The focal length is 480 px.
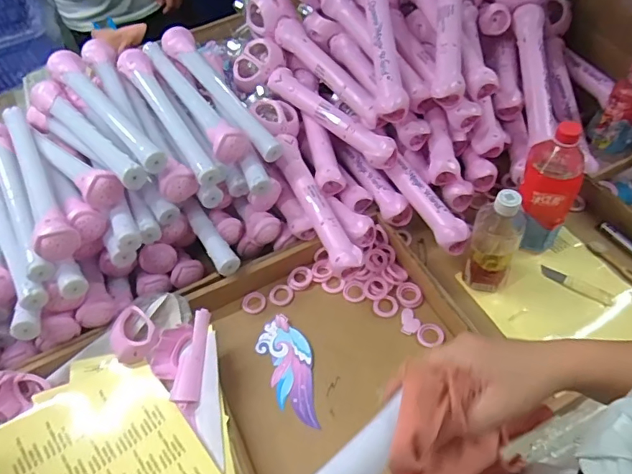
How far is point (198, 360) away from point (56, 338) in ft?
0.686

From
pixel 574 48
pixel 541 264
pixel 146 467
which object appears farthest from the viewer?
pixel 574 48

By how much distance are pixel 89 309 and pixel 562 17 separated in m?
0.911

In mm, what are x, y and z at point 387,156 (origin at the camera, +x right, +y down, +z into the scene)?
(108, -122, 727)

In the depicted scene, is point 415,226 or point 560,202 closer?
point 560,202

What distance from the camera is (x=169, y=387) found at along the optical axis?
2.138ft

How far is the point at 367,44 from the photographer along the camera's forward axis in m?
0.784

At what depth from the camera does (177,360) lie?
2.192ft

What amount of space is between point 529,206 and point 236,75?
0.521 m

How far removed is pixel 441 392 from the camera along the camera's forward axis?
350 millimetres

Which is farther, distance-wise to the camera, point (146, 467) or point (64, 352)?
point (64, 352)

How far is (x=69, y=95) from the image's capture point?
0.783 m

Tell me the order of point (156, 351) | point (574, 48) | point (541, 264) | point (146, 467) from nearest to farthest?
point (146, 467), point (156, 351), point (541, 264), point (574, 48)

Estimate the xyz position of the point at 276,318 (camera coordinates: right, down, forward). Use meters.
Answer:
(-0.061, 0.124, 0.732)

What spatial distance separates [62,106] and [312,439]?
619mm

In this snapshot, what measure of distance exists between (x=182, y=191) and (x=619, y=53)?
2.611 feet

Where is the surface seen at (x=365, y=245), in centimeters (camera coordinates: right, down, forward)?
(7.6, 1.3, 73.8)

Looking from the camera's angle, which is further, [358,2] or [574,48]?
[574,48]

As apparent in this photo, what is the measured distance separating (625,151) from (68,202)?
0.903 m

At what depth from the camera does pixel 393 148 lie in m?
0.727

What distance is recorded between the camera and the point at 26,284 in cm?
61.3

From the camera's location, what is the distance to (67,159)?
0.707m

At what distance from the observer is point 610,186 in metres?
0.813
